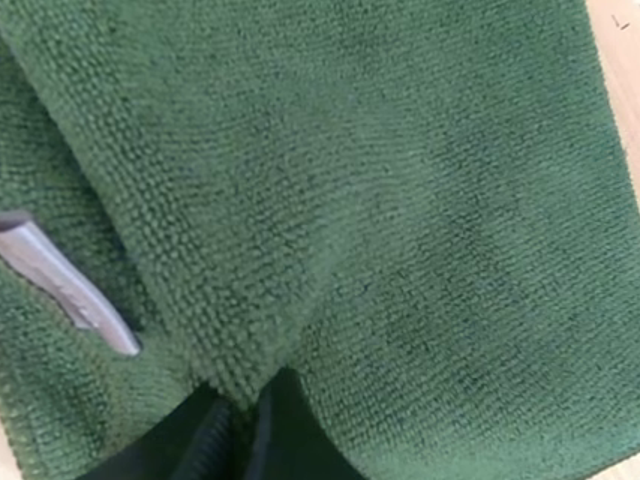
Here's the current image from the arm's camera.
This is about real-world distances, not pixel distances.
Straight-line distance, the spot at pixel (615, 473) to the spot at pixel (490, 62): 15.4 cm.
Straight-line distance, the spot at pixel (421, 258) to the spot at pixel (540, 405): 5.3 cm.
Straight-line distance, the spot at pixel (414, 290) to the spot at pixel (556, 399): 5.3 cm.
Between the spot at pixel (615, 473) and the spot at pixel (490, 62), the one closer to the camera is the spot at pixel (490, 62).
